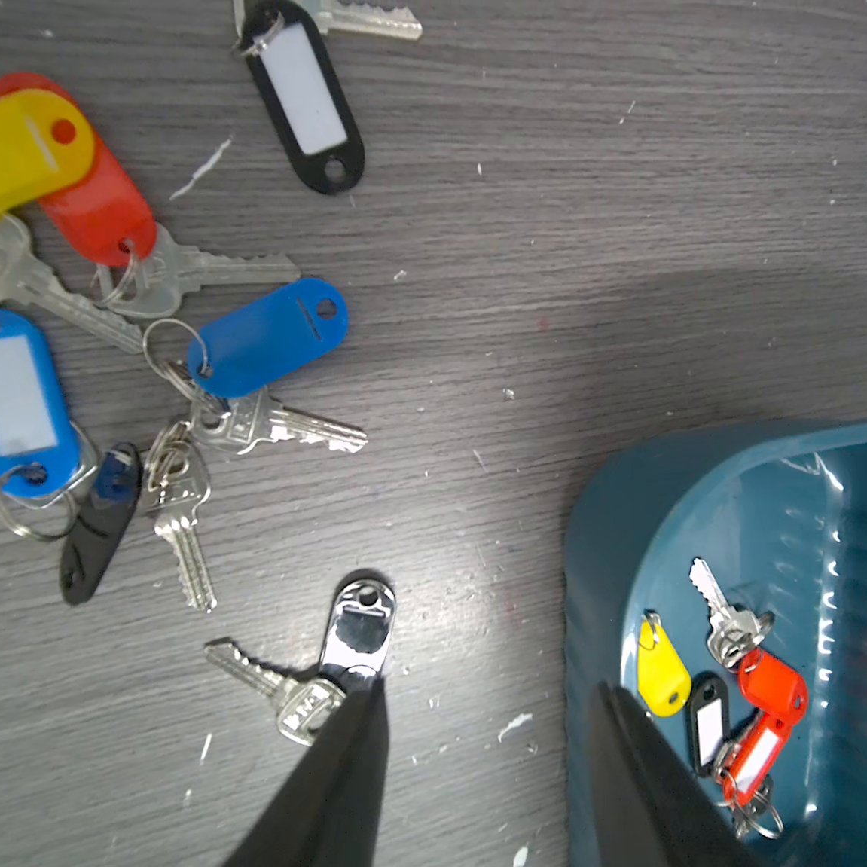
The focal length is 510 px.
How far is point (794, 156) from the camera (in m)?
0.201
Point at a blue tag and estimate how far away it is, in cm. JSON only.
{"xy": [287, 330], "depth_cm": 15.5}
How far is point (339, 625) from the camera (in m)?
0.176
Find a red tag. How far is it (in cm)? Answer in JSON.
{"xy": [101, 214], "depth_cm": 13.6}
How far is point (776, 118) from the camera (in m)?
0.196
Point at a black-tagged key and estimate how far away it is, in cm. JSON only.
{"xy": [106, 515], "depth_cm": 14.0}
